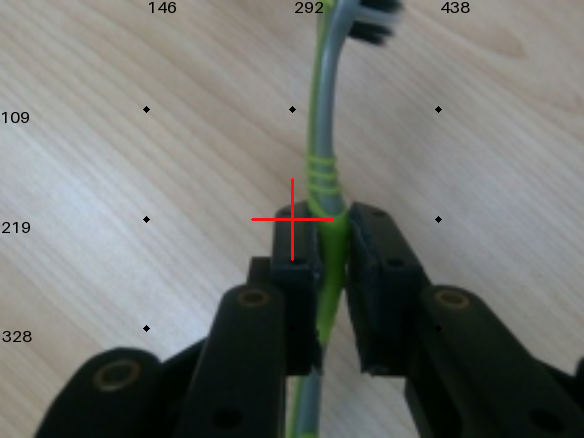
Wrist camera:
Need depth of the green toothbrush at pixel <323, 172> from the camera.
Around 9.3 centimetres.
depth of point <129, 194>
Around 16.6 centimetres.
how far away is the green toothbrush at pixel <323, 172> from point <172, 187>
Around 9.4 centimetres.
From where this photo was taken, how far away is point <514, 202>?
Around 16.9 centimetres.
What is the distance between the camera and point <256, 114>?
Around 16.8 centimetres.
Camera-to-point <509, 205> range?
Around 16.9 centimetres.
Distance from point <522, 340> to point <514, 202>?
Around 5.9 centimetres.
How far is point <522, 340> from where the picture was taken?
Around 16.8 centimetres.
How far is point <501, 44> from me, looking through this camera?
Around 17.0 centimetres.
